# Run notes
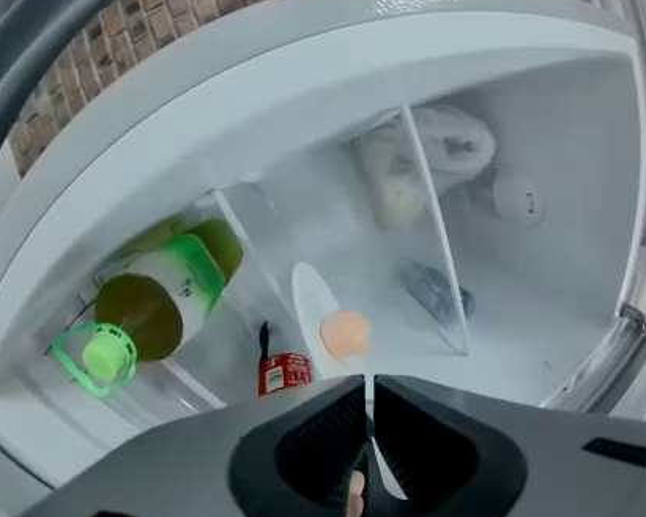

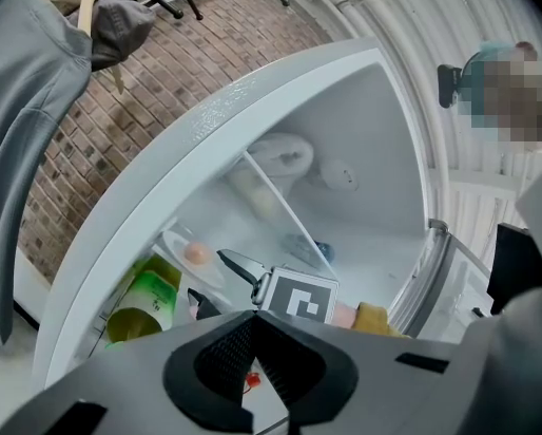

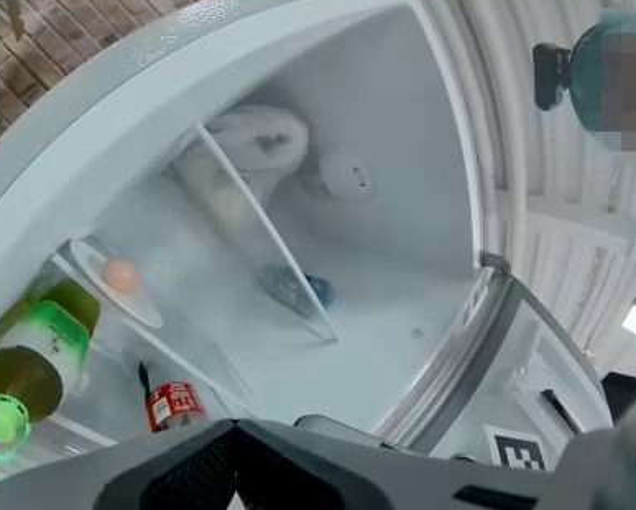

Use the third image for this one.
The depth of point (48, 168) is 0.063 metres.
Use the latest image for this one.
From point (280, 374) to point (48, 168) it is 0.458 metres.
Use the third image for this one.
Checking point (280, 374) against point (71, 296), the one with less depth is point (71, 296).
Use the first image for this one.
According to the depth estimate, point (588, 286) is 0.235 metres from the camera.
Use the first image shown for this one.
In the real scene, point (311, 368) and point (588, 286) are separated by 0.500 metres, point to point.
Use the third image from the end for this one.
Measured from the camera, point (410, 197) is 0.411 metres away.
